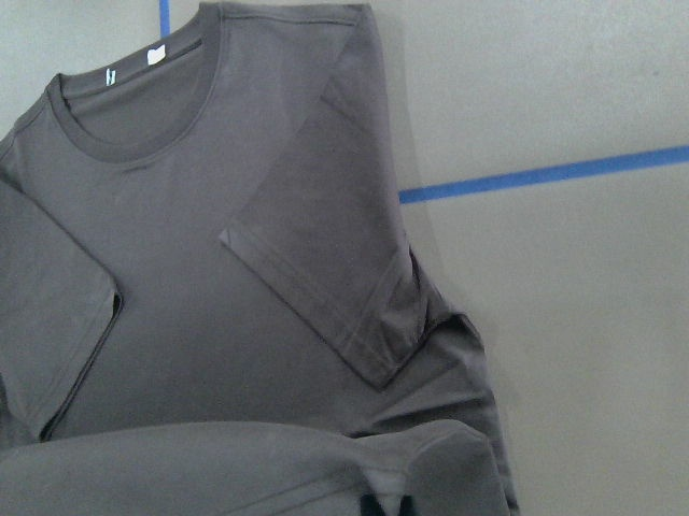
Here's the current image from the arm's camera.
Find the distance between the surface at x=666, y=127 and the camera. Answer in millimetres. Digits only.
Answer:
301
Say the depth of the surface at x=120, y=139. Answer in millimetres. Digits only.
Answer:
449
Tell me the distance from the camera to the surface at x=70, y=124. Answer in millimetres. Digits only.
Answer:
469
Which has the lower depth value, the surface at x=324, y=286 or the surface at x=109, y=68?
Answer:
surface at x=324, y=286
Can you estimate how far the surface at x=117, y=102 is from the surface at x=62, y=234 (millimetres)? Digits only.
Answer:
133
How much distance lies between the surface at x=109, y=68 and the surface at x=324, y=286, point to point (millimetres)? Digits only.
Answer:
296
please estimate depth for the surface at x=62, y=234
Answer in millimetres. Digits only.
Answer:
463
